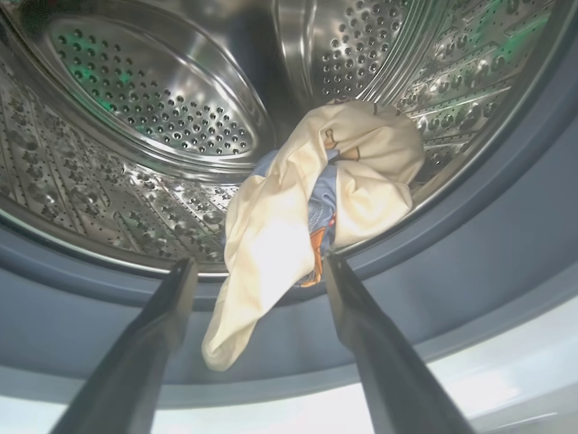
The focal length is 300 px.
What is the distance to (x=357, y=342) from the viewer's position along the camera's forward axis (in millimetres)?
77

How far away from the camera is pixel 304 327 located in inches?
6.93

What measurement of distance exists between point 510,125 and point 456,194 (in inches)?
1.67

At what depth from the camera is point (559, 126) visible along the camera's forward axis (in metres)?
0.13

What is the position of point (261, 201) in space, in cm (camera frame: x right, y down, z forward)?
(-1.8, -1.0, 19.5)

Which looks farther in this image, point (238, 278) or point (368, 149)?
point (368, 149)

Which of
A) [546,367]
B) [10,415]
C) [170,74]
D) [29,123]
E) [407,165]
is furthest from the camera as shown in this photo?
[170,74]

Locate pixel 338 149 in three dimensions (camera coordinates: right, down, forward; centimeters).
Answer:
(3.7, -4.9, 22.1)

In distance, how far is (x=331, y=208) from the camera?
0.19 meters

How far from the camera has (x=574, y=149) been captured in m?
0.12

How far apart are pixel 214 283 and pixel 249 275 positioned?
0.155 ft

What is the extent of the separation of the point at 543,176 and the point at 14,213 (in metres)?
0.27

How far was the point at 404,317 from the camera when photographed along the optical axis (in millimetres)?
156

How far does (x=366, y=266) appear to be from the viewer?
0.604ft

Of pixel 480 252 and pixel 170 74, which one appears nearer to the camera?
pixel 480 252

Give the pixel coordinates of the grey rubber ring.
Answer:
(486,252)

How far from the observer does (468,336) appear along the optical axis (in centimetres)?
14.0

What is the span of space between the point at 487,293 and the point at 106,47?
1.460ft
